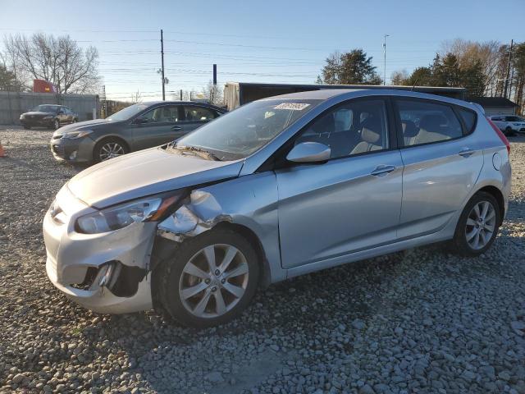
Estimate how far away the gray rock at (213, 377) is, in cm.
249.5
